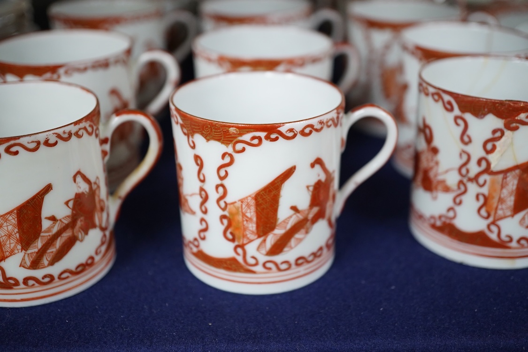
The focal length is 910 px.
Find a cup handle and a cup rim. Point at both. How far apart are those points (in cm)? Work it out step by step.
Cup handle: pixel (142, 165), depth: about 32.4 cm
Cup rim: pixel (259, 73), depth: about 33.7 cm
Difference across the image: about 5.3 cm
Depth difference = 33.7 - 32.4 = 1.3 cm
Straight-line distance = sqrt(difference across the image^2 + depth difference^2) = sqrt(5.3^2 + 1.3^2) = 5.5 cm
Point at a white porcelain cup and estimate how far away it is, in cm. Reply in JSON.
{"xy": [263, 175], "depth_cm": 29.3}
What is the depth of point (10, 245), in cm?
29.4
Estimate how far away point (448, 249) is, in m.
0.327
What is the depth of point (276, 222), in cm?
29.9
